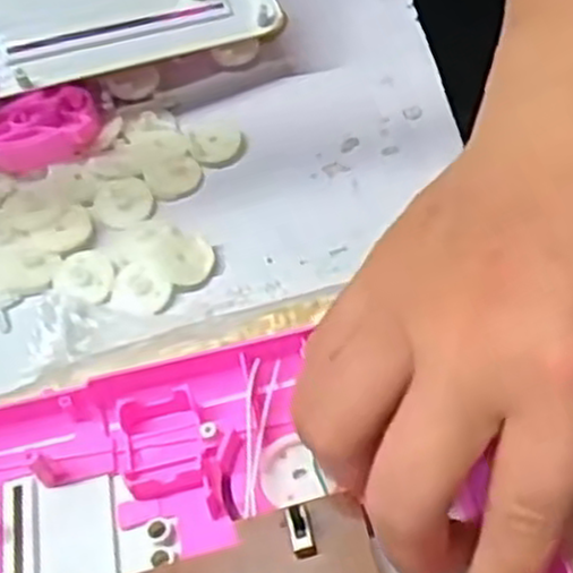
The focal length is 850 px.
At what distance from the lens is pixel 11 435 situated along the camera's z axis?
26.8 centimetres

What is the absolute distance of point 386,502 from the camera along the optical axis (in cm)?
20.0

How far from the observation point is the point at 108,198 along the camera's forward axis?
0.37 m

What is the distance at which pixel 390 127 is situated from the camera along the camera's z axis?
378 millimetres

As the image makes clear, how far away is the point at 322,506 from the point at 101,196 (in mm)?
186

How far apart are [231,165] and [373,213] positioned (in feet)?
0.22

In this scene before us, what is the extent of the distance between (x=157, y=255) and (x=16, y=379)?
0.07m

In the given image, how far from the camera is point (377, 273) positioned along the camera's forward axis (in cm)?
22.8

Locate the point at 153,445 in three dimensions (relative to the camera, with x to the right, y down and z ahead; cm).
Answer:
(-3.9, 4.8, 26.7)

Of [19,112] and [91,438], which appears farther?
[19,112]

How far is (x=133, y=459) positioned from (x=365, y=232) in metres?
0.13

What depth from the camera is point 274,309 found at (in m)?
0.28

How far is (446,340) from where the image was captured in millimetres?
199

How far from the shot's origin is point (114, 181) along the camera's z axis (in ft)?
1.21

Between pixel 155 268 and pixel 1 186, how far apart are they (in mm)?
87

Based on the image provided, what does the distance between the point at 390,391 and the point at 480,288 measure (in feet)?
0.11

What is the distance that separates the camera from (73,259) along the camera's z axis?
34.9cm

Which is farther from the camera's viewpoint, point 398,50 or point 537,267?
point 398,50

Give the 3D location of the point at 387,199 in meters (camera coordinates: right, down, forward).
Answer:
(0.043, -0.037, 0.357)

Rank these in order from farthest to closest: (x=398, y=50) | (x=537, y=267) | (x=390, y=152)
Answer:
1. (x=398, y=50)
2. (x=390, y=152)
3. (x=537, y=267)

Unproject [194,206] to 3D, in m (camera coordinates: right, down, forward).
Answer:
(-0.037, -0.034, 0.364)

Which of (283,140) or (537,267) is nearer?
(537,267)

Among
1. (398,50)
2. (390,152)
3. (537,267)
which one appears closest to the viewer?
(537,267)
